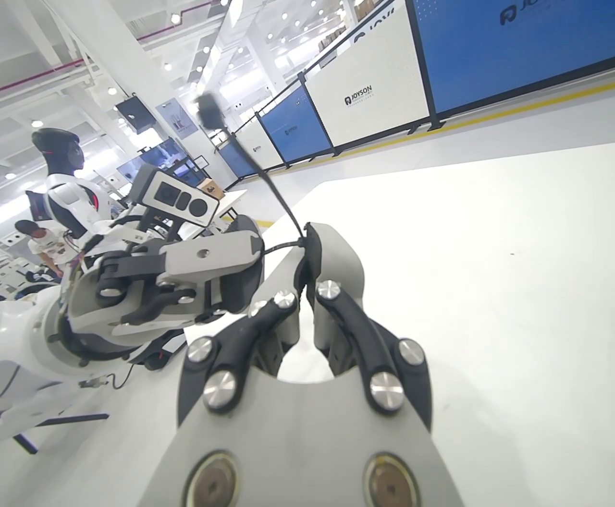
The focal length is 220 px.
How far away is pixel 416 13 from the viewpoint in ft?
6.072

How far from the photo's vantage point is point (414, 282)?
0.279 m

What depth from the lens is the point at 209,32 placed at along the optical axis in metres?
4.196

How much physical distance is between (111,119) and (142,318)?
5816 mm

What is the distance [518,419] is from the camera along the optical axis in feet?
0.511

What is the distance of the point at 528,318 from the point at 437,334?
0.078m

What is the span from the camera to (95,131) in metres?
4.013

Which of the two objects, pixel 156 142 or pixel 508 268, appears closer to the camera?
pixel 508 268

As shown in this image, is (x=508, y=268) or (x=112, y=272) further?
(x=508, y=268)

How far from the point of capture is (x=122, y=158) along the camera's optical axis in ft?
13.209

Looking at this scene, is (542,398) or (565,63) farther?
(565,63)

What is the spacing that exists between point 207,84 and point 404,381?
6733 mm

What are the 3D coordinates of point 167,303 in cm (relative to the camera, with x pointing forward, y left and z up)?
(11.4, 8.2, -3.5)

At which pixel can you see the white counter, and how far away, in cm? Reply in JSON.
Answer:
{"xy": [481, 240], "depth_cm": 27.3}

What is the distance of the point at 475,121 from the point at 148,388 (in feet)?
11.097

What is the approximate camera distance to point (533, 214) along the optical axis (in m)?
0.262

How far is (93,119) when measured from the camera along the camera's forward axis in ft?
12.643

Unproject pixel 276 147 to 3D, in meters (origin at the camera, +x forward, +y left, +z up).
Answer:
(4.028, 0.852, 1.716)
